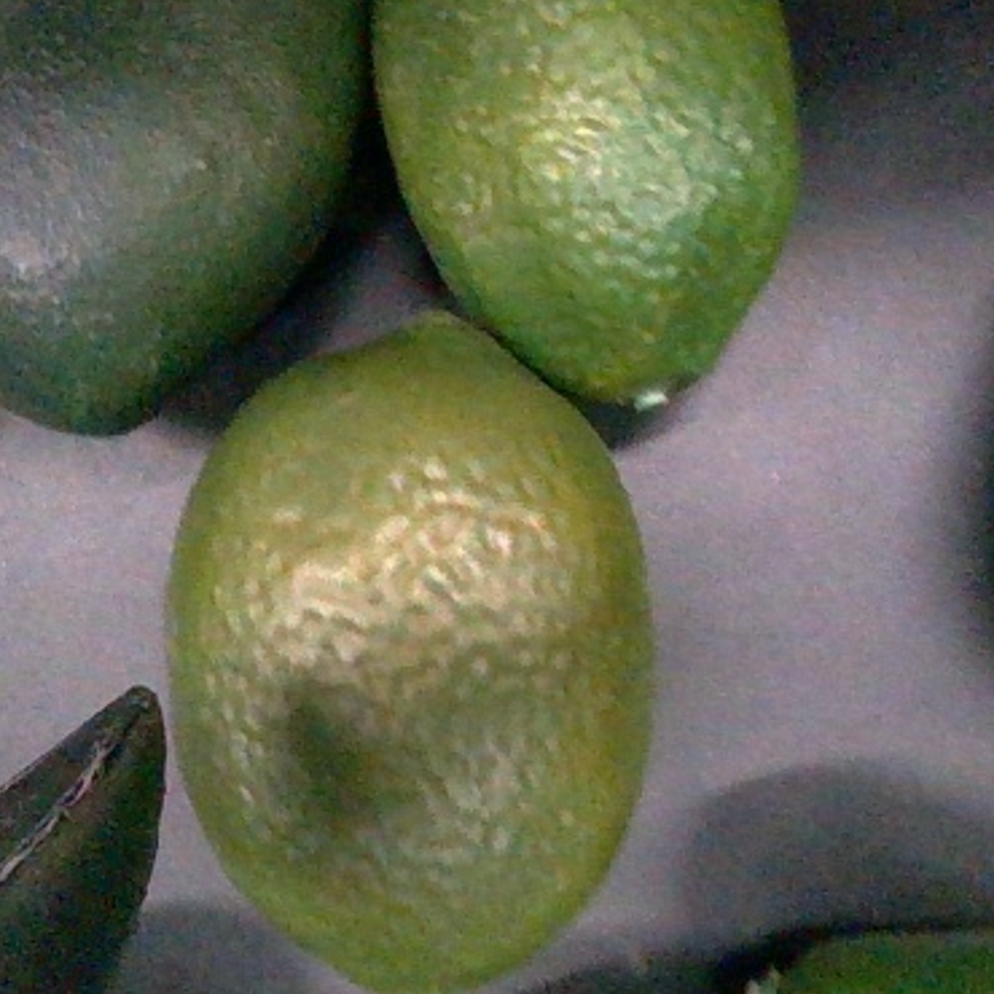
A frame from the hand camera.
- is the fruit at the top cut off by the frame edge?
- yes, at the top edge
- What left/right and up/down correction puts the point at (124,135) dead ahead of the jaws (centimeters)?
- Roughly 5.6 centimeters left and 4.2 centimeters up.
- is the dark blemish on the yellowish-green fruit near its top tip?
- No, the dark patch is on its lower left side, below the shiny area.
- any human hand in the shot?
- No, there's no hand in view.
